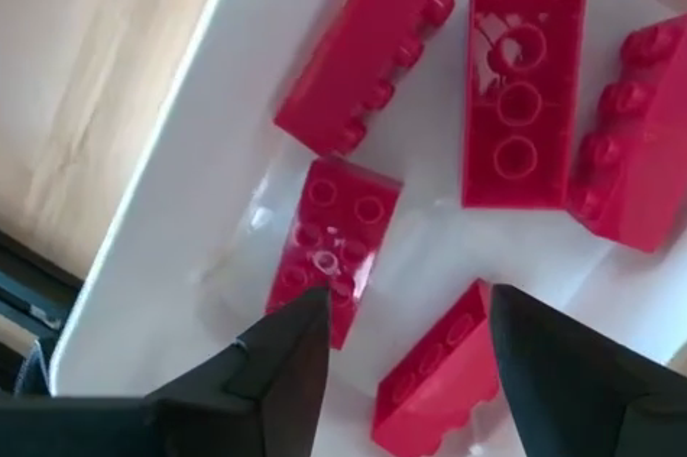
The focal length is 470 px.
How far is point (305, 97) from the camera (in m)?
0.139
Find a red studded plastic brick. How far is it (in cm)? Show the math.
Location: (398, 6)
Endpoints: (331, 24), (401, 71)
Size in pixels = √((401 - 331)² + (71 - 24)²) = 84 px
Physical size ≈ 2.5 cm
Depth = focal length × physical size / size in pixels = 470 × 2.5 / 84 = 14.0 cm
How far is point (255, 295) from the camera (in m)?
0.190
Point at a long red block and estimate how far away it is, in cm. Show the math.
Location: (347, 201)
Endpoints: (288, 235), (372, 266)
Size in pixels = √((372 - 288)² + (266 - 235)²) = 90 px
Physical size ≈ 3.1 cm
Depth = focal length × physical size / size in pixels = 470 × 3.1 / 90 = 16.2 cm
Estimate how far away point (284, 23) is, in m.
0.123
